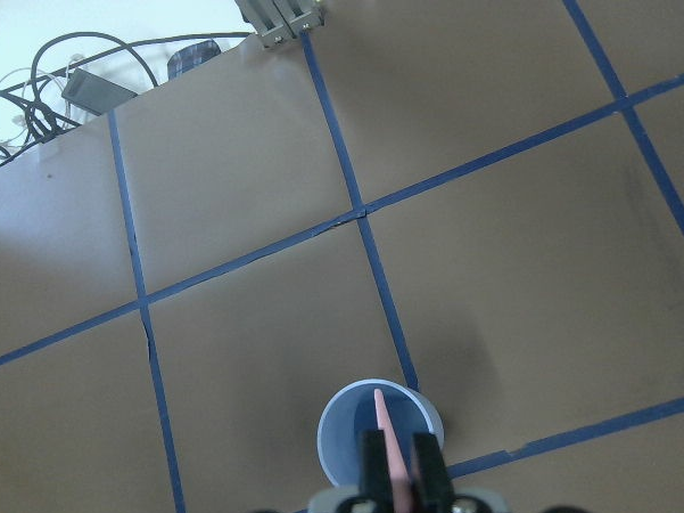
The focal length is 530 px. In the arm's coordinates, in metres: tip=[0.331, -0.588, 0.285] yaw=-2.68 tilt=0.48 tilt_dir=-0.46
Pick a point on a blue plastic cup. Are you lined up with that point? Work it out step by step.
Blue plastic cup: pixel (349, 415)
Where the gripper would land: (484, 441)
Offset right in the image ~ -0.089 m
Offset up in the image ~ 0.020 m
Image right, in the arm's axes = (cos(yaw), sin(yaw)) = (cos(-2.68), sin(-2.68)) = (-0.895, -0.445)
Image up, in the arm's axes = (-sin(yaw), cos(yaw)) = (0.445, -0.895)
Move = offset right * image right + offset up * image up = -0.089 * (-0.895, -0.445) + 0.020 * (0.445, -0.895) = (0.089, 0.022) m
New position = tip + move = (0.331, -0.588) + (0.089, 0.022) = (0.420, -0.566) m
Length of the move = sqrt(0.089**2 + 0.022**2) = 0.092 m
Lined up (within 0.02 m)? 0.092 >= 0.02, so no
